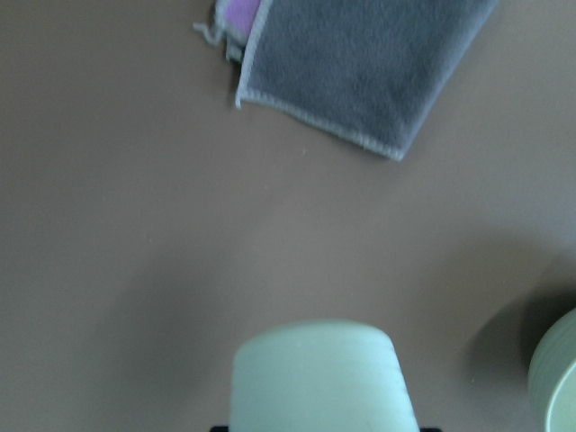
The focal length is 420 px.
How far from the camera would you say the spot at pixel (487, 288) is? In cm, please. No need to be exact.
29 centimetres.
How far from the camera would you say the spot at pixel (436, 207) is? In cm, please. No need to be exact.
27 centimetres.
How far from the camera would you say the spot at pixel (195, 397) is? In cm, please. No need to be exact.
30 centimetres.
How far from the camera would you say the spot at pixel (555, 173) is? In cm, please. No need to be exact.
27 centimetres.
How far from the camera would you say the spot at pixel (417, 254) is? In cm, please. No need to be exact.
28 centimetres.
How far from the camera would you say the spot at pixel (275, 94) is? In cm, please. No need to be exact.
24 centimetres.
